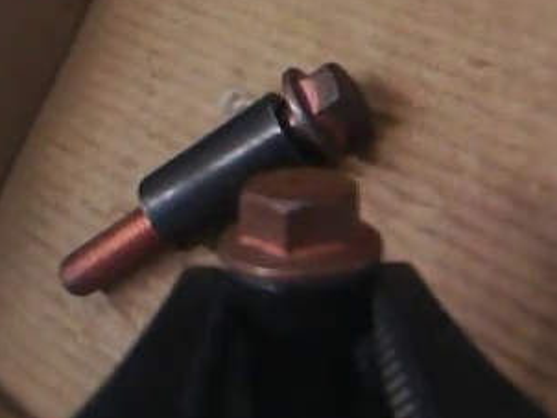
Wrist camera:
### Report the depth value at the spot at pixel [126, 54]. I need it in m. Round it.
Approximately 0.21 metres.

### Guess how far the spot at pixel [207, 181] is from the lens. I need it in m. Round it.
It's about 0.18 metres away.

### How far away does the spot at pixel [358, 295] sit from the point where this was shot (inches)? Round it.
That's 4 inches.

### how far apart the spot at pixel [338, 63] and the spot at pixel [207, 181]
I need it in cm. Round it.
Best guess: 4 centimetres.

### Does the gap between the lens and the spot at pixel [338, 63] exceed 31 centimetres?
nope

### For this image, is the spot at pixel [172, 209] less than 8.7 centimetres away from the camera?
nope

